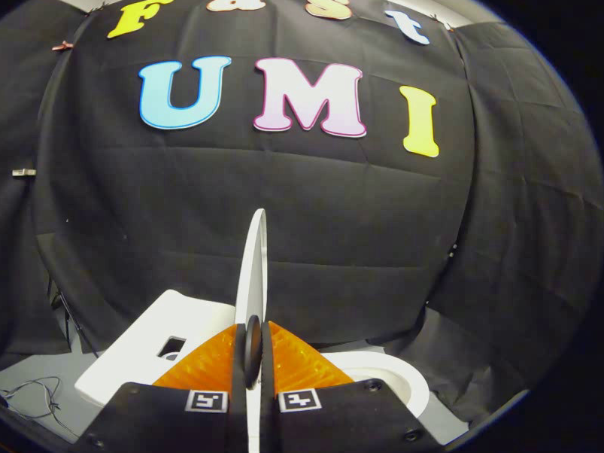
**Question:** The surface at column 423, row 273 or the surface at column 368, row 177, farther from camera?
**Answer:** surface at column 423, row 273

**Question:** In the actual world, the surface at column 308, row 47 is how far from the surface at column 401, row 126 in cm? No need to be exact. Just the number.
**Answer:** 46

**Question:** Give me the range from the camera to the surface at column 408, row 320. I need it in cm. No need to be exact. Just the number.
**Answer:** 113

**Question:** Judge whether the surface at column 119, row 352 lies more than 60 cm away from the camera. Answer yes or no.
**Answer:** no

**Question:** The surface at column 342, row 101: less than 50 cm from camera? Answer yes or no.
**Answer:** no

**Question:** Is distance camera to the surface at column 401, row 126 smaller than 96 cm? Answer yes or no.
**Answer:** yes

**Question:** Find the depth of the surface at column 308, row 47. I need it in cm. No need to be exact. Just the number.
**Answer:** 61

